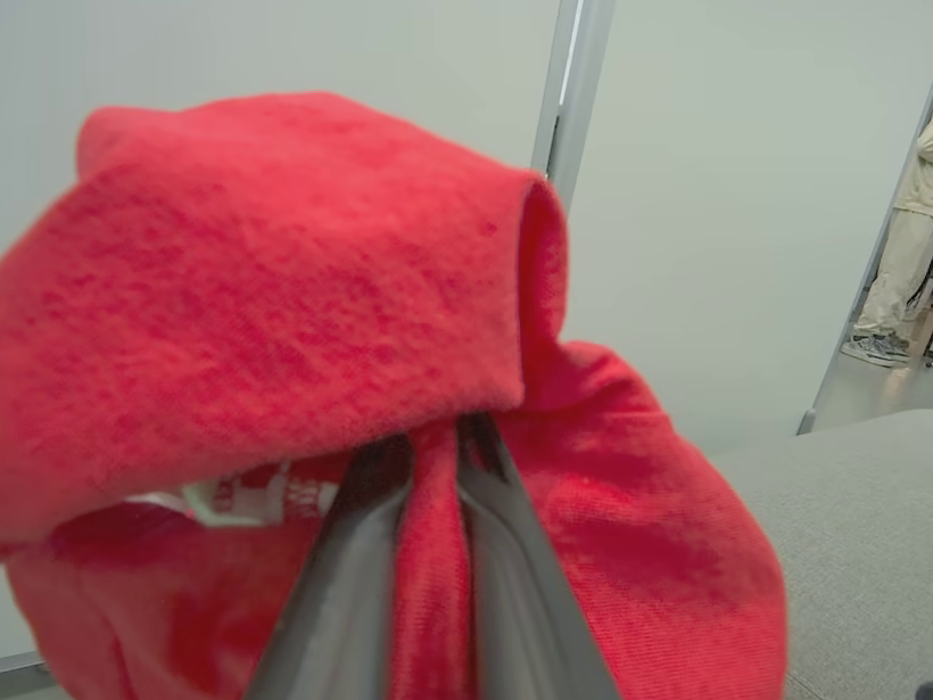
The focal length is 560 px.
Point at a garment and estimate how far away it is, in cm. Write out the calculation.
Position in the image: (910, 243)
Edge pixels: (881, 334), (917, 213)
Size in the image = √((917 - 881)² + (334 - 213)²) = 126 px
Physical size ≈ 69.3 cm
Distance from the camera = focal length · physical size / size in the image = 560 · 69.3 / 126 = 308.0 cm
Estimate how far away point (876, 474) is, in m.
0.674
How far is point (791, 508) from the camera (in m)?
0.566
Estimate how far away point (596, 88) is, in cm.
70.1
